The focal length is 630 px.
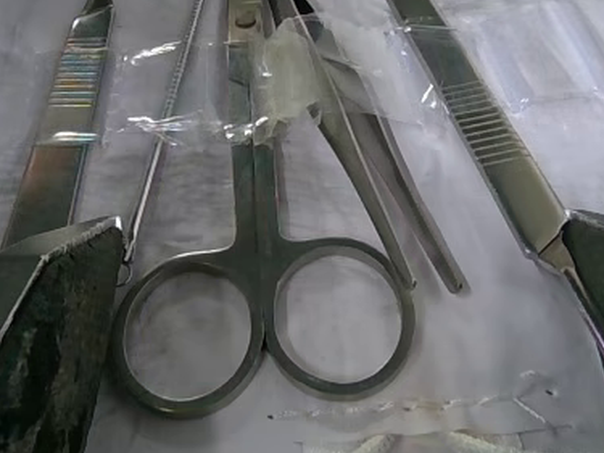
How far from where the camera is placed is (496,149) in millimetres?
117

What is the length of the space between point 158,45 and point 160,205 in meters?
0.046

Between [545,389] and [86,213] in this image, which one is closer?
[545,389]

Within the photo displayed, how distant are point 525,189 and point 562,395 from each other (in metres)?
0.037

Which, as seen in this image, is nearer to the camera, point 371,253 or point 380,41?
point 371,253

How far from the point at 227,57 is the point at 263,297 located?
6.1 centimetres

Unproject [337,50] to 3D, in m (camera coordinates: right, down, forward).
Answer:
(0.008, -0.039, 0.136)

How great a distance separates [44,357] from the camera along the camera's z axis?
0.069 meters

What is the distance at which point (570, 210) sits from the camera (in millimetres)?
104

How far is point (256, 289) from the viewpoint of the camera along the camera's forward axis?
10.1cm

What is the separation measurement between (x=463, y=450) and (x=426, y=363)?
13 mm

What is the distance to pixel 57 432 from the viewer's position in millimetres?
74

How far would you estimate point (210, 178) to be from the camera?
11.5cm

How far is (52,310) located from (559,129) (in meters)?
0.095

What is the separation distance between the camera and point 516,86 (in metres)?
0.128

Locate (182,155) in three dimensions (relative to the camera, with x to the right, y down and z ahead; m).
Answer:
(-0.023, -0.014, 0.118)

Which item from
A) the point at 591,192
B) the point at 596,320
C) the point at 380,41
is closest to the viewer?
the point at 596,320

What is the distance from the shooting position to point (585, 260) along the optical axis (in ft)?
0.302

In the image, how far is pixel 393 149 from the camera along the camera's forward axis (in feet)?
0.387

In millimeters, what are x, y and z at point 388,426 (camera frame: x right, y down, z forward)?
(12, 27, 88)

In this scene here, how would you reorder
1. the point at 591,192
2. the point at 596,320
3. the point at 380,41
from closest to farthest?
1. the point at 596,320
2. the point at 591,192
3. the point at 380,41

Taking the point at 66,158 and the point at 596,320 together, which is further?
the point at 66,158

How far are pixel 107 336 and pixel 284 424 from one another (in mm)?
29
